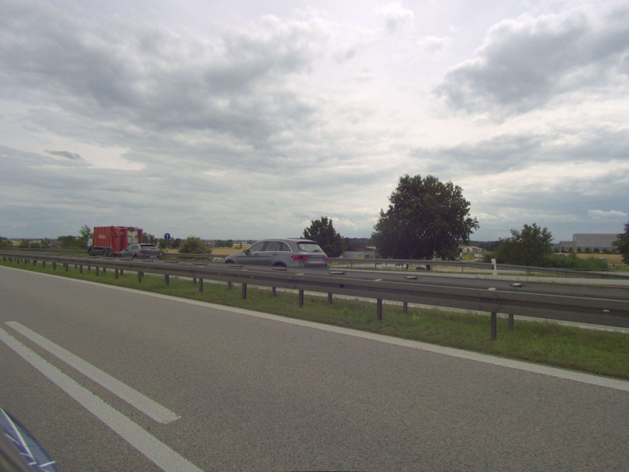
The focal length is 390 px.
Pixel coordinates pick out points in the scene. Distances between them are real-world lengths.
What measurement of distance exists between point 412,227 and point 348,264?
28473 mm

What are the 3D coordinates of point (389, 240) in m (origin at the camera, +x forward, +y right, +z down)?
(40.63, 7.84, 0.45)

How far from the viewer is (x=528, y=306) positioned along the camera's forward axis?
504 cm

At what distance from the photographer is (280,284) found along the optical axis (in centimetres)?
823

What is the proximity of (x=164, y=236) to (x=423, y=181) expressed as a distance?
2977 centimetres

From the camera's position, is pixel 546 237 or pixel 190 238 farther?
pixel 190 238

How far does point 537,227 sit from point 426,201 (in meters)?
35.7

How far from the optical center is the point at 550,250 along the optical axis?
6216 cm

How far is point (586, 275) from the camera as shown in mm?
22981

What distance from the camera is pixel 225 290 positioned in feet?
38.3

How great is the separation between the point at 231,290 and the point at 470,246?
115 feet

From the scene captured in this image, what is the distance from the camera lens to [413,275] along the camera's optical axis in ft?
26.5

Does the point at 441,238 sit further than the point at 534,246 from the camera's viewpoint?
No

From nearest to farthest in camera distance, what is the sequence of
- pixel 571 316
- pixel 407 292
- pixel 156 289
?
pixel 571 316 → pixel 407 292 → pixel 156 289

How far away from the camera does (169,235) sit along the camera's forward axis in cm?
4641

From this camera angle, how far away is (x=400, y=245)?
130 ft

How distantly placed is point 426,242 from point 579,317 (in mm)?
35992

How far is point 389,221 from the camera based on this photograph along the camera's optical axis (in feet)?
136

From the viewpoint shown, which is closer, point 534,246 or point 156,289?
point 156,289

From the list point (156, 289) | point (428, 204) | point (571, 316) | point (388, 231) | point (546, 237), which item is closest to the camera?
point (571, 316)

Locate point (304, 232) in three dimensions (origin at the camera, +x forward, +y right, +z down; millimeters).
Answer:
(67647, -1639, -650)

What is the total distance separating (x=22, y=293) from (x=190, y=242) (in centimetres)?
6503

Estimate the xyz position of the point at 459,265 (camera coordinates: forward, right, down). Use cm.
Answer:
(2543, 953, 188)
